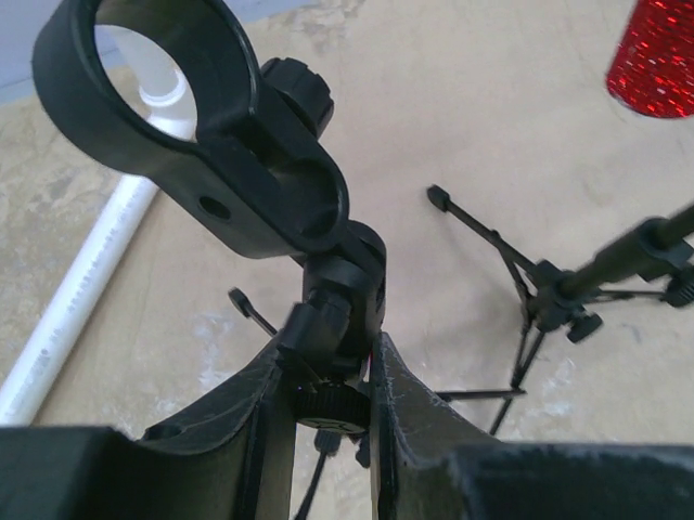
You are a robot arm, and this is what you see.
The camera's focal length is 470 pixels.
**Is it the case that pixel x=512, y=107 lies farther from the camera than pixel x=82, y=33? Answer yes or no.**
Yes.

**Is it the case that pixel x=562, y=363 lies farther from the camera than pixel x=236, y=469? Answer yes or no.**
Yes.

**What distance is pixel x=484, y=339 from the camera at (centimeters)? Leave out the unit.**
32.4

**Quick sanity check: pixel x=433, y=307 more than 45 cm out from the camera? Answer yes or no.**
No.

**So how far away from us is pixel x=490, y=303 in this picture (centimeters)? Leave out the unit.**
33.1

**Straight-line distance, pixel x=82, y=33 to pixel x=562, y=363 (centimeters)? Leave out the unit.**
32.3

